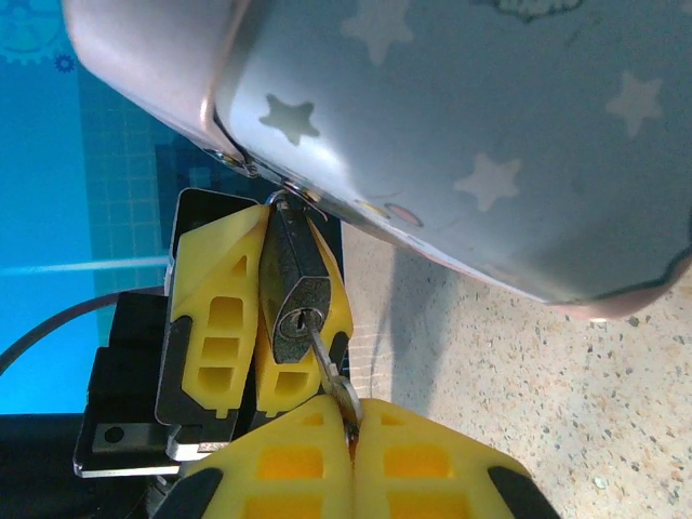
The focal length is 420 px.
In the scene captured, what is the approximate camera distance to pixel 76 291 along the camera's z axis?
685 millimetres

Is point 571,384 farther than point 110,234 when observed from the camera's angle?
No

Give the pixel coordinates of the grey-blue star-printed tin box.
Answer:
[487,141]

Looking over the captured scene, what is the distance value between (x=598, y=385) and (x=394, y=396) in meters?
0.294

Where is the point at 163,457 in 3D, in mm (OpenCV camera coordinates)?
(-66, 69, 150)

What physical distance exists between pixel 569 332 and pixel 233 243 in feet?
0.418

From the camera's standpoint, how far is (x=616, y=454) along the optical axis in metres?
0.140

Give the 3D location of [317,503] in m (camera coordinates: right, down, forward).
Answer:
(-0.004, 0.033, 0.057)

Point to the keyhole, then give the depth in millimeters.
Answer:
(301, 320), 109 millimeters

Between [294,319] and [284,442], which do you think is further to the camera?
[294,319]

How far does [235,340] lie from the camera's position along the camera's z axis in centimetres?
12.8

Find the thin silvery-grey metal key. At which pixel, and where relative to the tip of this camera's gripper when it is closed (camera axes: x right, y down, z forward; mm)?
(328, 370), offset (-6, -10, 6)

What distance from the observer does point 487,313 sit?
0.223 meters

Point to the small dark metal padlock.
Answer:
(294, 283)

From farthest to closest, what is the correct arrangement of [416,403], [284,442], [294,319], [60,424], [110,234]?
[110,234], [416,403], [60,424], [294,319], [284,442]

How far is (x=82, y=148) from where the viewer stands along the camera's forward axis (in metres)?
0.685

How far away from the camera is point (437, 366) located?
0.985 ft

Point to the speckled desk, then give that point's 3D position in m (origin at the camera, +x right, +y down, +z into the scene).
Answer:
[519,368], at (0.080, 0.049, 0.196)

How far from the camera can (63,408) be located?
68.7 cm

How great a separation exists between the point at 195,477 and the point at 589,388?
0.142 m

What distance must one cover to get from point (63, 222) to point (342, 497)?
782mm

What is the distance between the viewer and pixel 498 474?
0.201 ft
